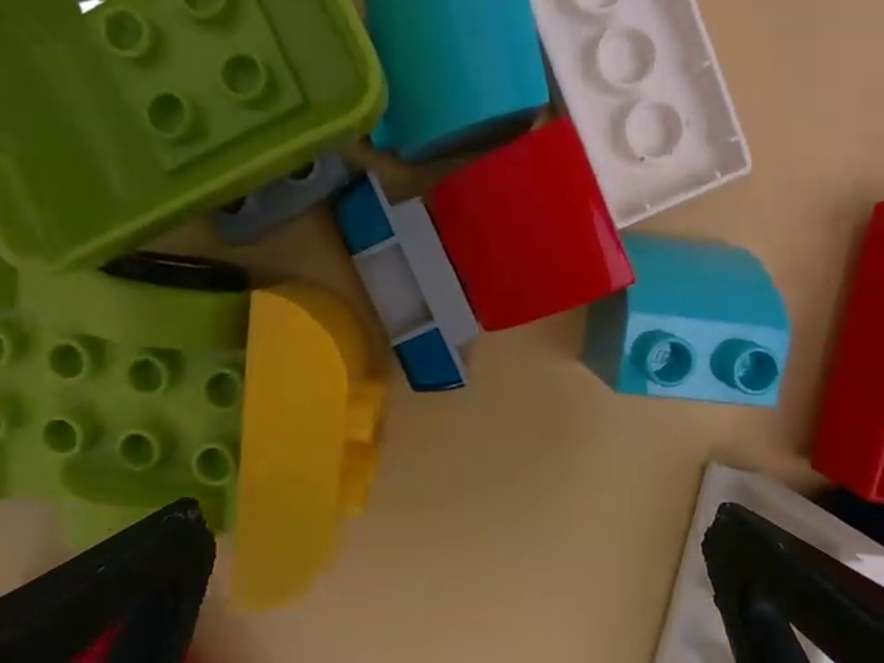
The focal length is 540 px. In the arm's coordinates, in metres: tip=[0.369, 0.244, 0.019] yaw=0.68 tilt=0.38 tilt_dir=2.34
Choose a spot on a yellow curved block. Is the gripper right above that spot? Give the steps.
Yellow curved block: pixel (314, 404)
Spot straight below the gripper: (461, 461)
Error right in the image ≈ -0.026 m
Error up in the image ≈ 0.021 m
Image right, in the arm's axes = (cos(yaw), sin(yaw)) = (cos(0.68), sin(0.68)) = (0.778, 0.629)
Image up, in the arm's axes = (-sin(yaw), cos(yaw)) = (-0.629, 0.778)
Move = error right * image right + error up * image up = -0.026 * (0.778, 0.629) + 0.021 * (-0.629, 0.778) = (-0.033, 0.000) m
Goal = tip + move = (0.369, 0.244) + (-0.033, 0.000) = (0.336, 0.244) m
Distance to move = sqrt((-0.033)^2 + 0.000^2) = 0.033 m
Lined up (within 0.02 m)? 0.033 >= 0.02, so no
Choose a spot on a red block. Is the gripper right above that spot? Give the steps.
Red block: pixel (522, 221)
Spot straight below the gripper: (461, 461)
Error right in the image ≈ 0.013 m
Error up in the image ≈ 0.055 m
Image right, in the arm's axes = (cos(yaw), sin(yaw)) = (cos(0.68), sin(0.68)) = (0.778, 0.629)
Image up, in the arm's axes = (-sin(yaw), cos(yaw)) = (-0.629, 0.778)
Move = error right * image right + error up * image up = 0.013 * (0.778, 0.629) + 0.055 * (-0.629, 0.778) = (-0.024, 0.051) m
Goal = tip + move = (0.369, 0.244) + (-0.024, 0.051) = (0.345, 0.295) m
Distance to move = sqrt((-0.024)^2 + 0.051^2) = 0.056 m
Lined up (within 0.02 m)? 0.056 >= 0.02, so no
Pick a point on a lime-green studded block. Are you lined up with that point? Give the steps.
Lime-green studded block: pixel (120, 372)
Spot straight below the gripper: (461, 461)
Error right in the image ≈ -0.069 m
Error up in the image ≈ 0.026 m
Image right, in the arm's axes = (cos(yaw), sin(yaw)) = (cos(0.68), sin(0.68)) = (0.778, 0.629)
Image up, in the arm's axes = (-sin(yaw), cos(yaw)) = (-0.629, 0.778)
Move = error right * image right + error up * image up = -0.069 * (0.778, 0.629) + 0.026 * (-0.629, 0.778) = (-0.070, -0.023) m
Goal = tip + move = (0.369, 0.244) + (-0.070, -0.023) = (0.299, 0.221) m
Distance to move = sqrt((-0.070)^2 + (-0.023)^2) = 0.074 m
Lined up (within 0.02 m)? 0.074 >= 0.02, so no
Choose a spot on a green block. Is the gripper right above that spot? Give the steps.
Green block: pixel (148, 111)
Spot straight below the gripper: (461, 461)
Error right in the image ≈ -0.058 m
Error up in the image ≈ 0.076 m
Image right, in the arm's axes = (cos(yaw), sin(yaw)) = (cos(0.68), sin(0.68)) = (0.778, 0.629)
Image up, in the arm's axes = (-sin(yaw), cos(yaw)) = (-0.629, 0.778)
Move = error right * image right + error up * image up = -0.058 * (0.778, 0.629) + 0.076 * (-0.629, 0.778) = (-0.093, 0.023) m
Goal = tip + move = (0.369, 0.244) + (-0.093, 0.023) = (0.276, 0.267) m
Distance to move = sqrt((-0.093)^2 + 0.023^2) = 0.096 m
Lined up (within 0.02 m)? 0.096 >= 0.02, so no
